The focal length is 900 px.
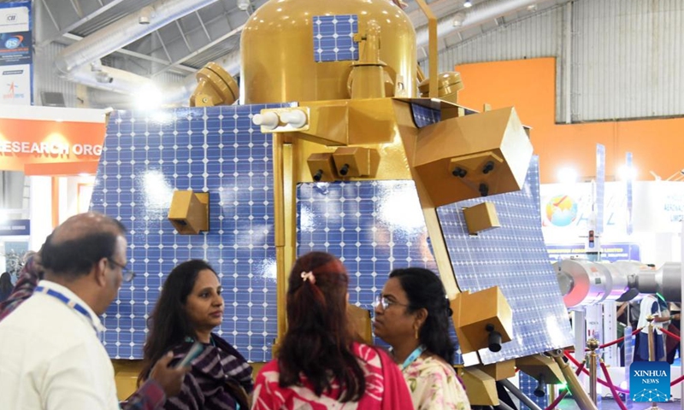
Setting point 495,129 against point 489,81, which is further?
point 489,81

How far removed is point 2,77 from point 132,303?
1202cm

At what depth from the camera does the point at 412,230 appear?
4641 mm

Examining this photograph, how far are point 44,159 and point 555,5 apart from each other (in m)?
17.9

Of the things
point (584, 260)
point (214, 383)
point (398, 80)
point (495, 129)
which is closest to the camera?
point (214, 383)

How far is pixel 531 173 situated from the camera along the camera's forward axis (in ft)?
20.3

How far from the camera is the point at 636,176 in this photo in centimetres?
2591

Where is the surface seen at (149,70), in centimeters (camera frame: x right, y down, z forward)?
(-466, -326, 2189)

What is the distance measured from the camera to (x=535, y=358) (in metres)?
5.34

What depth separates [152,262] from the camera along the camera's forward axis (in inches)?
193

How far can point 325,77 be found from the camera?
5273 millimetres

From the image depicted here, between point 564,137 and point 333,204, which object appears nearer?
point 333,204

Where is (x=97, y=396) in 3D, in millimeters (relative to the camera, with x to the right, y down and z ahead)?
(-617, 484, 2279)

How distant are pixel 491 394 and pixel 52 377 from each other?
2.78 m

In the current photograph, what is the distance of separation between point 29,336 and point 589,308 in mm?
11795

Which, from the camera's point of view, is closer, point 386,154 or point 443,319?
point 443,319

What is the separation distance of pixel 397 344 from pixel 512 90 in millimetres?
24370

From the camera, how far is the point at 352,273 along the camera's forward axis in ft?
15.2

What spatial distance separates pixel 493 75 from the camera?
2733 cm

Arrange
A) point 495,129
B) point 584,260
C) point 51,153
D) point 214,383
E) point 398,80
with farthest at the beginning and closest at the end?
point 51,153, point 584,260, point 398,80, point 495,129, point 214,383

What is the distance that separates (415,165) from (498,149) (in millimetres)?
511

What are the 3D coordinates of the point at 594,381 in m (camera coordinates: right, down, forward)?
(2.31, 1.62, 8.28)

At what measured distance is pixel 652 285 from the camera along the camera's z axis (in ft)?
28.5
